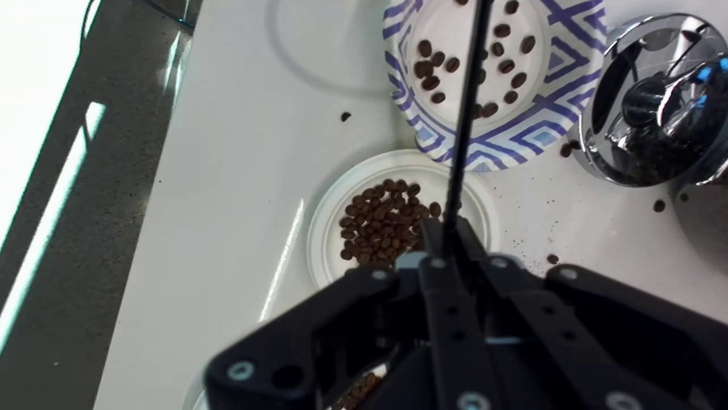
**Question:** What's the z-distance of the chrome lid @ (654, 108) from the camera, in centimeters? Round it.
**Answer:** I'd estimate 31 cm.

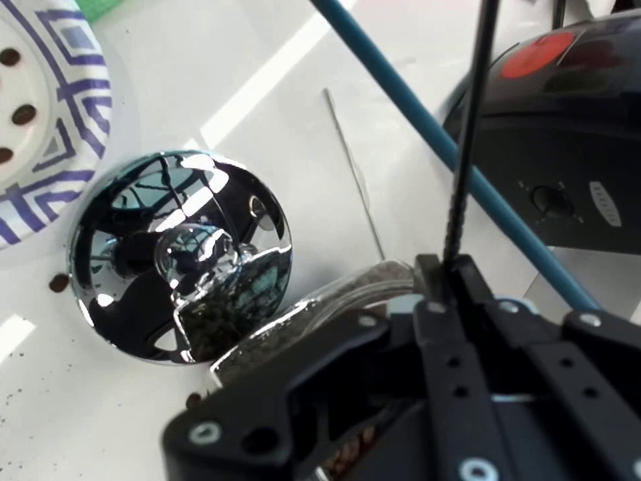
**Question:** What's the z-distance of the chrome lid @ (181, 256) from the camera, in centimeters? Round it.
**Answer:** I'd estimate 29 cm.

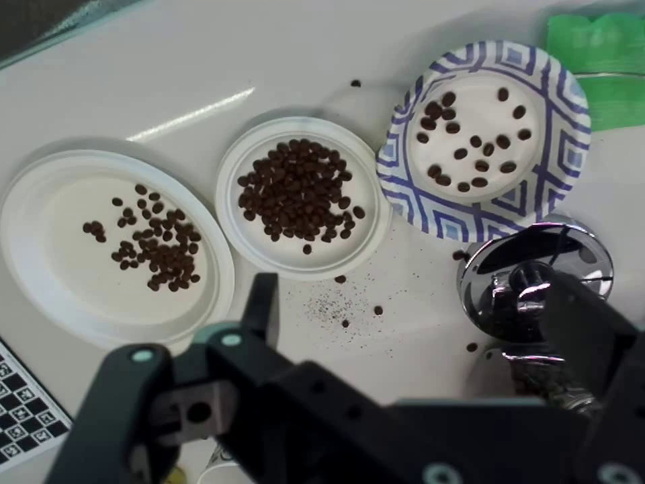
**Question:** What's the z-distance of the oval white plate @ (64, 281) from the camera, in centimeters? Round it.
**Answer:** I'd estimate 49 cm.

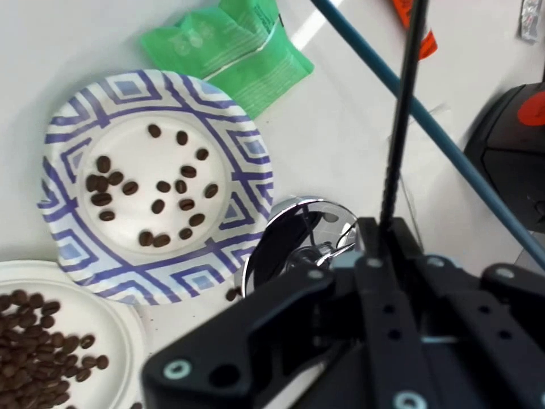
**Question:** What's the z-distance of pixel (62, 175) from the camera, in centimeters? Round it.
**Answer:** I'd estimate 25 cm.

